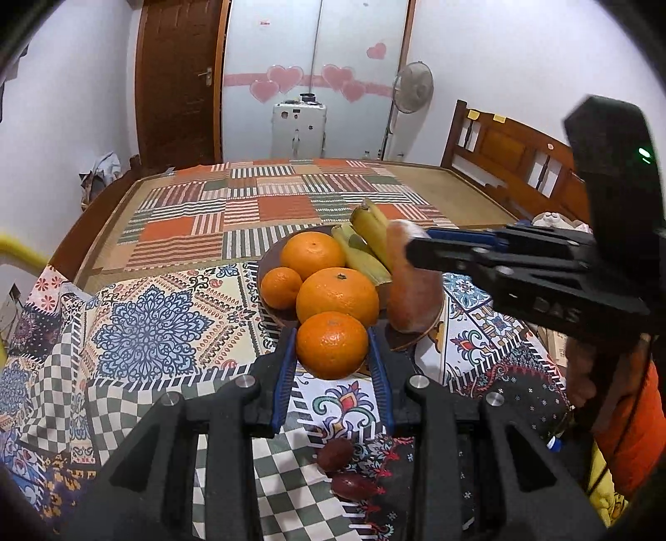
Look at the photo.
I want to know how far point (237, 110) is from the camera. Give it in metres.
It's roughly 1.604 metres from the lens.
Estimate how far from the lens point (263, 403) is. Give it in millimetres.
Around 70 millimetres.
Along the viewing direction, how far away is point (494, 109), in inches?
It's 42.6 inches away.
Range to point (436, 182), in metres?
Its depth is about 1.276 metres.
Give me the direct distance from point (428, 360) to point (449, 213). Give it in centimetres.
It comes to 88.8 centimetres.
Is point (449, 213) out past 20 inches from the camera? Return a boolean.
true
